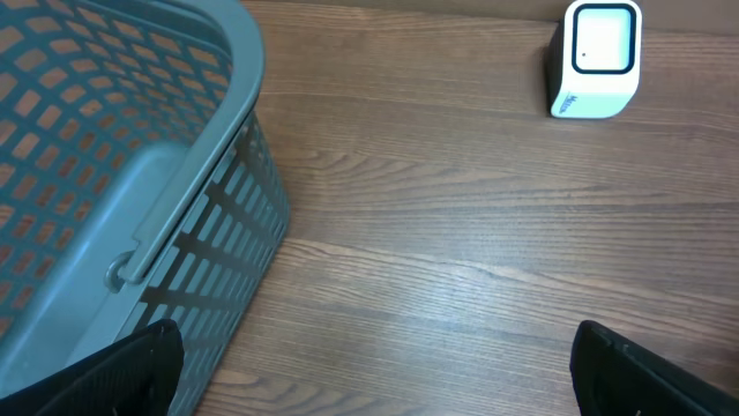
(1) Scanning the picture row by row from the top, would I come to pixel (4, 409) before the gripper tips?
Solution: no
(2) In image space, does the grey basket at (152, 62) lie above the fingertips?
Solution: yes
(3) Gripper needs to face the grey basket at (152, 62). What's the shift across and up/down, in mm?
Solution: left by 186 and up by 44
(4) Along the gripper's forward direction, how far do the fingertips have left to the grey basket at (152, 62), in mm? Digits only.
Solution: 270
